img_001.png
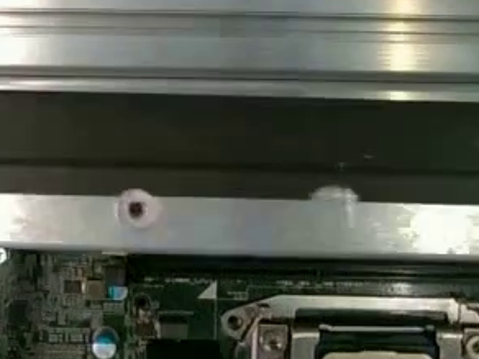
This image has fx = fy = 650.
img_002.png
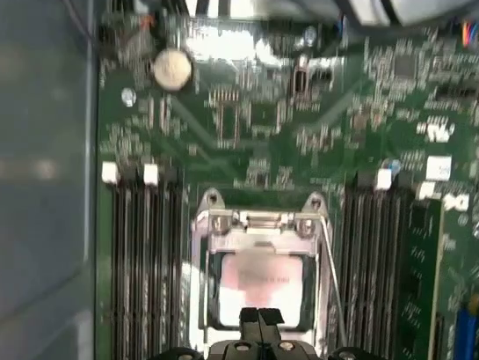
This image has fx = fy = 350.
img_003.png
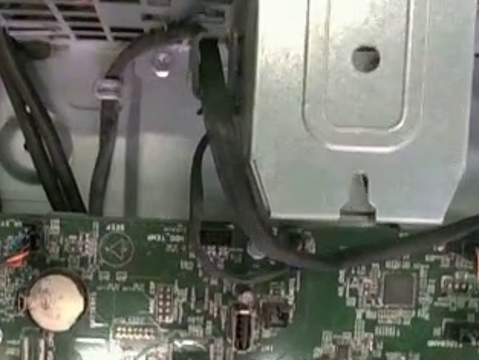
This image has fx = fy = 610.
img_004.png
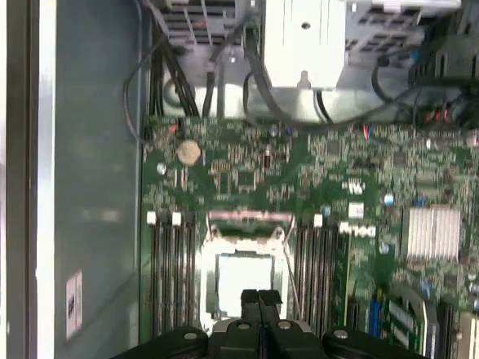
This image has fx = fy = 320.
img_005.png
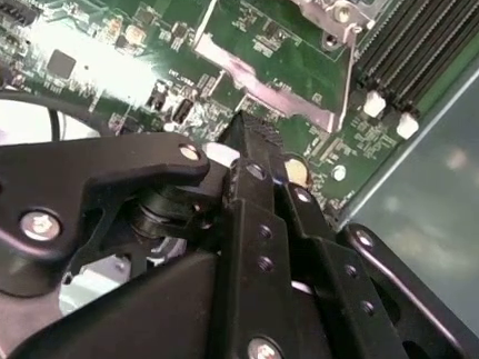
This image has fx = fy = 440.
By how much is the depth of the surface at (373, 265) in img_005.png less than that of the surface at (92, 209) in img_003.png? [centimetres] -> 10.6 centimetres
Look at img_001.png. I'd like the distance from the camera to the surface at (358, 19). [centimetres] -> ~25.7 centimetres
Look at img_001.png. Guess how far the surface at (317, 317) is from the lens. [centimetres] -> ~23.7 centimetres
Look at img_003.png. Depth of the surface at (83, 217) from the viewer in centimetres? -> ~21.3 centimetres
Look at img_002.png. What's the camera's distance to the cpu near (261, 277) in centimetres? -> ~18.4 centimetres
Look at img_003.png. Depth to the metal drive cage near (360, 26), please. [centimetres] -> ~13.8 centimetres
